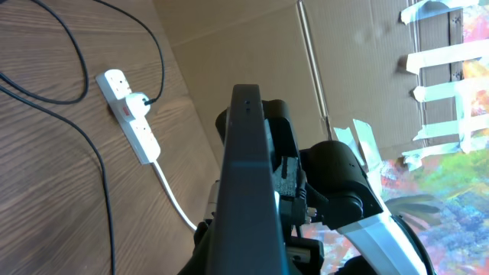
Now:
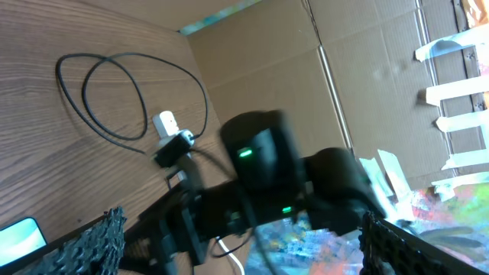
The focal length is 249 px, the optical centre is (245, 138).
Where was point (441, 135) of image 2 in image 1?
[416, 105]
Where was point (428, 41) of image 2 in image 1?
[415, 1]
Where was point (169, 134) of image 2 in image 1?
[118, 97]
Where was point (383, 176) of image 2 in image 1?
[356, 146]
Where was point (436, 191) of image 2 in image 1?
[405, 161]
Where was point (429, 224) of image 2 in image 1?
[394, 193]
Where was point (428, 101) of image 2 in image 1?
[408, 69]
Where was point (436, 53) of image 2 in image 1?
[422, 16]
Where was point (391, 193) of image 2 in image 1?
[363, 163]
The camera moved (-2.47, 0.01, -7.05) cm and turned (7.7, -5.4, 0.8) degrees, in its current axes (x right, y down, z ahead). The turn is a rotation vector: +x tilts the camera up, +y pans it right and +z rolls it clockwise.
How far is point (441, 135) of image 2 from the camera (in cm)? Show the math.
In image 1: (416, 105)
Lens distortion: small
With the camera's turn undone = (416, 105) rotated by (-7.7, 5.4, -0.8) degrees = (451, 135)
Shift in x = 451 - 441 = 10 px
Pixels from centre = 451 - 245 = 206 px
Depth = (focal length * move right - pixels from centre * move ahead) / shift = (249 * (-2.47) - 206 * (-7.05)) / 10 = (-615.03 - (-1452.3)) / 10 = 837.27 / 10 = 83.7 cm
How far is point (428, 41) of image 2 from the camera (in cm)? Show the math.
In image 1: (415, 1)
Lens distortion: small
With the camera's turn undone = (415, 1) rotated by (-7.7, 5.4, -0.8) degrees = (437, 32)
Shift in x = 437 - 428 = 9 px, too small to triangulate
Estimated depth ≈ 77.1 cm
